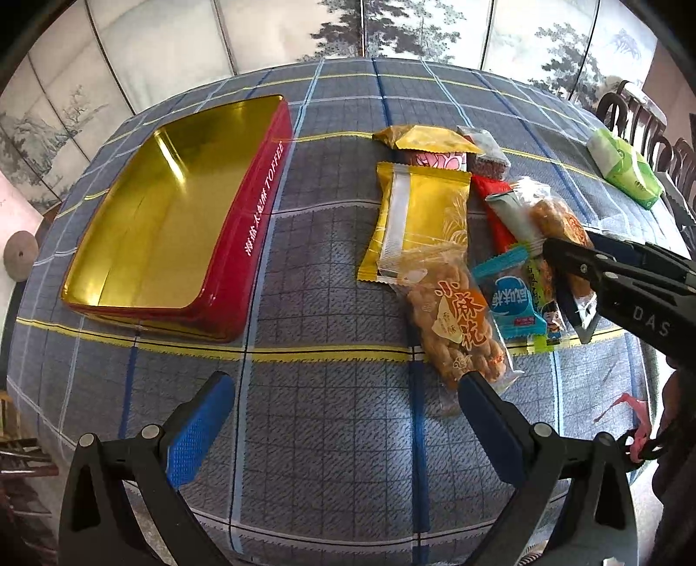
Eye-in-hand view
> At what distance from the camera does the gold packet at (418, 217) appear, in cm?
16.6 cm
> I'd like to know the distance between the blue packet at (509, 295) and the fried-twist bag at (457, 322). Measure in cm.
4.0 cm
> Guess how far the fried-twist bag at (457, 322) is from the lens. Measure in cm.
13.2 cm
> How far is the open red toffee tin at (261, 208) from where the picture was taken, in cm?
18.0 cm
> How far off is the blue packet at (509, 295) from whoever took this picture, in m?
0.136 m
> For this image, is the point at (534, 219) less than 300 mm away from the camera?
yes
